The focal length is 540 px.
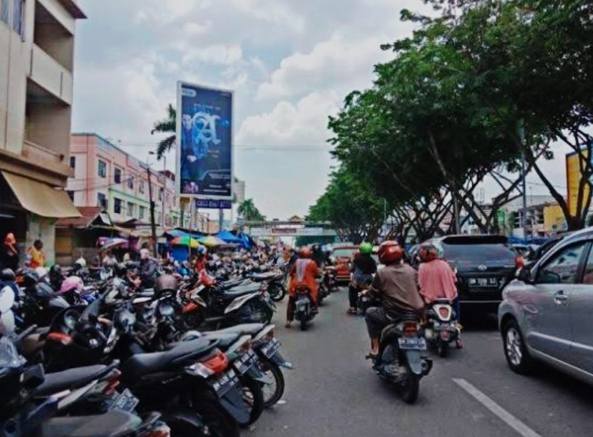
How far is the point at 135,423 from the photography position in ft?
9.21

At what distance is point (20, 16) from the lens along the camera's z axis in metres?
17.7

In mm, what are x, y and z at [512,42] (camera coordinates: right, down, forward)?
(4791, -3902, 12005)

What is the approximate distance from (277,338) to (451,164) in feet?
52.8

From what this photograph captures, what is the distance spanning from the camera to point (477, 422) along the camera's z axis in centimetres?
468

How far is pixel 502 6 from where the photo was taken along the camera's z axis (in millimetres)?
13356

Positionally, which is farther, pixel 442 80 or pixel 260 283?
pixel 442 80

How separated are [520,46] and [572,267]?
26.2 feet

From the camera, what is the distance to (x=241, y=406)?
3.93m

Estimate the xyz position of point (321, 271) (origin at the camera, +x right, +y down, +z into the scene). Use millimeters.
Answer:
(737, 1547, 15687)

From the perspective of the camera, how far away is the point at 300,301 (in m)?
10.3

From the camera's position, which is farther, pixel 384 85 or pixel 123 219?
pixel 123 219

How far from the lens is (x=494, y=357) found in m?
7.36

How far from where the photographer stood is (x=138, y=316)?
209 inches

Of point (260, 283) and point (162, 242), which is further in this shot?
point (162, 242)

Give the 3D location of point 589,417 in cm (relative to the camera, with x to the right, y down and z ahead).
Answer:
(257, 175, 475)

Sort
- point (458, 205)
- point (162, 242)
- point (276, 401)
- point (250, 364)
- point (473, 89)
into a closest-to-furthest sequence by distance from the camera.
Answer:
1. point (250, 364)
2. point (276, 401)
3. point (473, 89)
4. point (458, 205)
5. point (162, 242)

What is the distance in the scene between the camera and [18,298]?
6394mm

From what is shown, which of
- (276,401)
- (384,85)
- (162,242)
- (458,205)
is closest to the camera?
(276,401)

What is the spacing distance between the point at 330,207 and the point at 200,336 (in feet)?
185

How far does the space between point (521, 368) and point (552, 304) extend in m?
1.22

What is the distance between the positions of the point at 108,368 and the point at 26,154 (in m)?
16.9

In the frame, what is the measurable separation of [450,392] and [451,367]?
4.07 feet
